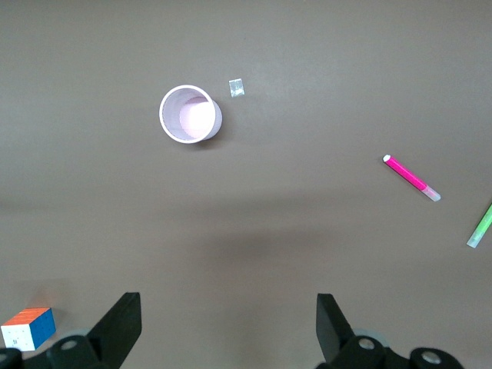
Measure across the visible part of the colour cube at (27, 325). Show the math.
Actual size ~ 9.3 cm
Endpoints: (23, 310), (35, 350)
Size in pixels = sqrt((35 - 23)**2 + (350 - 310)**2) = 42 px
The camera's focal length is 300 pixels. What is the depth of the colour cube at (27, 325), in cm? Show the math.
Depth = focal length * actual size / size in pixels = 300 * 9.3 / 42 = 66.4 cm
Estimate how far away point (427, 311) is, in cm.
60.3
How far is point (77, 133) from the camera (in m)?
0.582
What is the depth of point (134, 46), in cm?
54.3
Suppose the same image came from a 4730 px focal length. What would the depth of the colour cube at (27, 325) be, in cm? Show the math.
Depth = focal length * actual size / size in pixels = 4730 * 9.3 / 42 = 1047.4 cm
